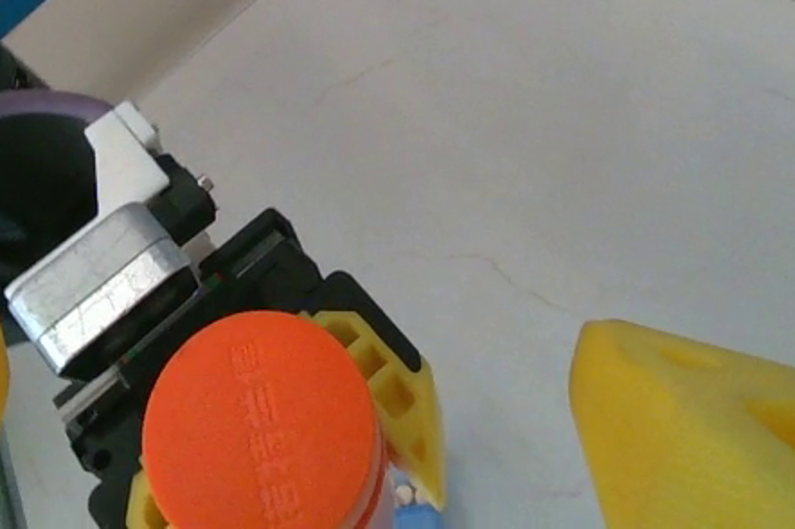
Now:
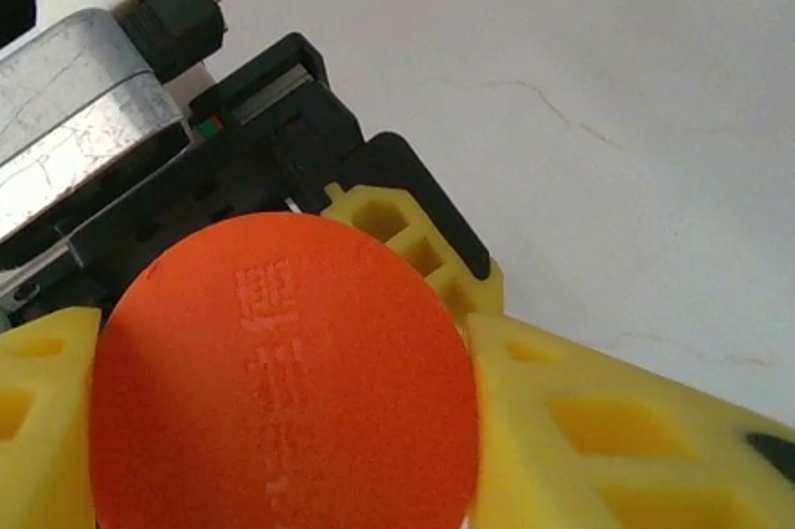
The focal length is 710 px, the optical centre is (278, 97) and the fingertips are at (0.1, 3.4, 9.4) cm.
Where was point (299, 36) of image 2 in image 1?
[274, 211]
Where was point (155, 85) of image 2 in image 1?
[174, 245]
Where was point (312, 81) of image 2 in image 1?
[284, 241]
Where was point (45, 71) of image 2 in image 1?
[108, 240]
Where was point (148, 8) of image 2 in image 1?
[165, 199]
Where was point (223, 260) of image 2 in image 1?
[223, 341]
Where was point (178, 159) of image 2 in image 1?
[193, 301]
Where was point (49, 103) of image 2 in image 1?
[111, 259]
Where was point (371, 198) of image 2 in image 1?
[330, 320]
